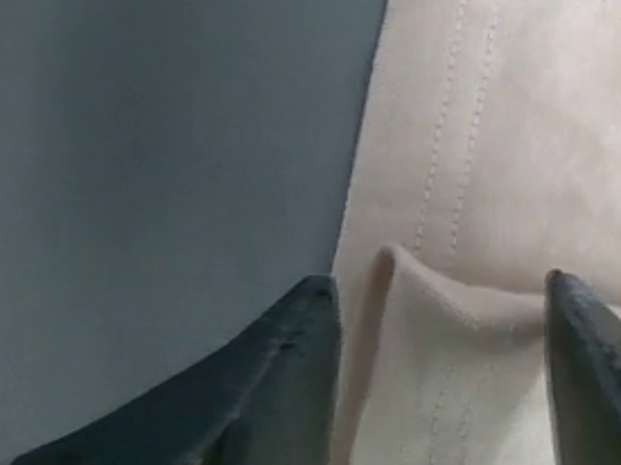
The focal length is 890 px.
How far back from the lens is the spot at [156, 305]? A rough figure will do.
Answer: 0.17m
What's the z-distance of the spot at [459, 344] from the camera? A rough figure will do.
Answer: 0.17m
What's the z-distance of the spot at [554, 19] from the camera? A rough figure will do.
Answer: 0.17m
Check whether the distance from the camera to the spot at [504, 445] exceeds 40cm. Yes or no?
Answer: No
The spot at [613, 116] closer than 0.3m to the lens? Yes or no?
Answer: Yes
